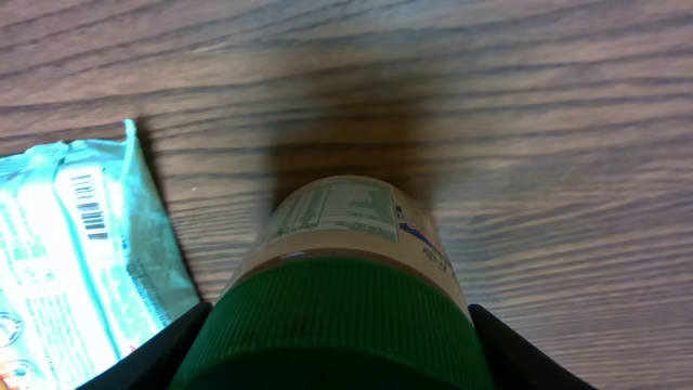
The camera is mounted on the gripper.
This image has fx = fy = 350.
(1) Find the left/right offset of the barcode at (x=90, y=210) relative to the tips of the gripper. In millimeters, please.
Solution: Probably 88 millimeters to the left.
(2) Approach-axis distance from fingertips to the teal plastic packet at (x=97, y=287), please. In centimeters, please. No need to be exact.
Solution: Roughly 3 centimeters.
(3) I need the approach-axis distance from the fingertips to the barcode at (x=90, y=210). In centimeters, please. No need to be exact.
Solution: Approx. 3 centimeters.
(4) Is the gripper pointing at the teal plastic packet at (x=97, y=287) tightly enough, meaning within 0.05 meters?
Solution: Nope
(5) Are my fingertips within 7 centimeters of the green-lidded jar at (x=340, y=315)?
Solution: Yep
